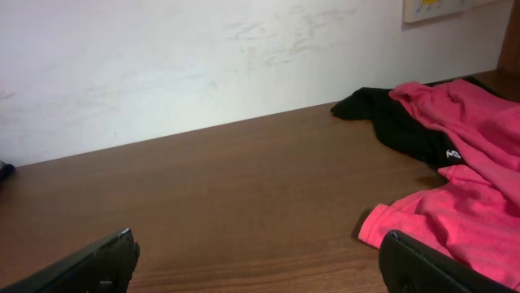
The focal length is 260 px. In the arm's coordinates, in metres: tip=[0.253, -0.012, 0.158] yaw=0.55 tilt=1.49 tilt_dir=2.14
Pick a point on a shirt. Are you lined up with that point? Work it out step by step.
Shirt: pixel (479, 212)
Spot straight below the gripper: below the image
Error right in the image: about 0.195 m
Error up in the image: about 0.133 m
Image right, in the arm's axes = (cos(yaw), sin(yaw)) = (cos(0.55), sin(0.55)) = (0.853, 0.523)
Image up, in the arm's axes = (-sin(yaw), cos(yaw)) = (-0.523, 0.853)
Move = error right * image right + error up * image up = 0.195 * (0.853, 0.523) + 0.133 * (-0.523, 0.853) = (0.097, 0.215) m
Goal = tip + move = (0.253, -0.012) + (0.097, 0.215) = (0.350, 0.203) m
Distance to move = sqrt(0.097^2 + 0.215^2) = 0.236 m
Lined up (within 0.02 m)? 0.236 >= 0.02, so no
